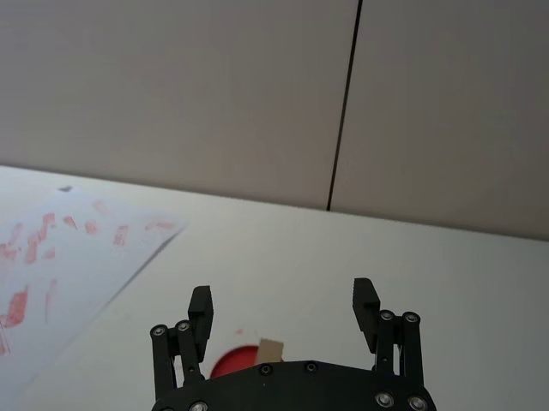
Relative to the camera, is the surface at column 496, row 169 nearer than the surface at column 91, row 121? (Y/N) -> Y.
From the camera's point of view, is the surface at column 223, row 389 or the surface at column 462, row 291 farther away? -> surface at column 462, row 291
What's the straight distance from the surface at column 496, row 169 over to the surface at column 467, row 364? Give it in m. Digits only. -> 0.232
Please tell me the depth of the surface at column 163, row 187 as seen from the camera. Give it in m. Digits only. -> 0.511
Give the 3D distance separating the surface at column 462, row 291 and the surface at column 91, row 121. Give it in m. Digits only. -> 0.515
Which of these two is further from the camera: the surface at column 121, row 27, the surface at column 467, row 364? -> surface at column 121, row 27
